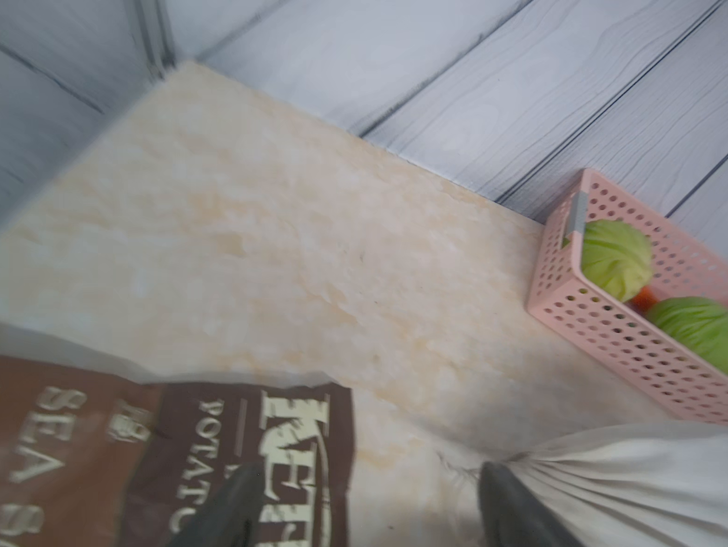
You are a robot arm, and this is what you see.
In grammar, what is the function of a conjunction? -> A conjunction connects words, phrases, or clauses.
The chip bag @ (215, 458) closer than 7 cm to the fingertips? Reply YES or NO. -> NO.
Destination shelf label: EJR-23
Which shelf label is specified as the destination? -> The specified destination shelf label is EJR-23.
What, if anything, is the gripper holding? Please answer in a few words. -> Nothing appears to be held.
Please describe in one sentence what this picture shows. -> The picture shows a pale, mottled surface with a brown chip bag at the lower left, a pink perforated basket holding green, cabbage-like items at the right, and some gathered white material at the lower right, in front of white wood-patterned panels.
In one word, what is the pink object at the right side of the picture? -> Basket
